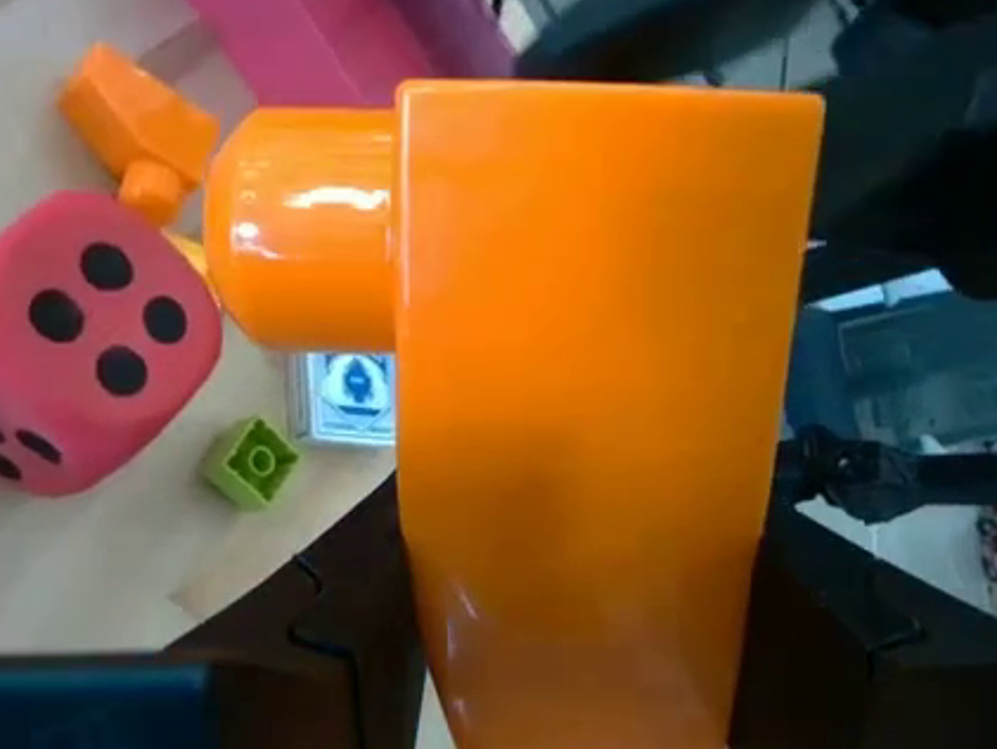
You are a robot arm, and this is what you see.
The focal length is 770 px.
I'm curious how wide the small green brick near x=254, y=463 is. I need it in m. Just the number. 0.036
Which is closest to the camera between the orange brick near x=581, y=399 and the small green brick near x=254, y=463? orange brick
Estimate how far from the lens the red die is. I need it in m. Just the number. 0.235
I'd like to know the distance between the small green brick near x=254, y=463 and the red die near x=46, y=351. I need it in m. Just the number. 0.138
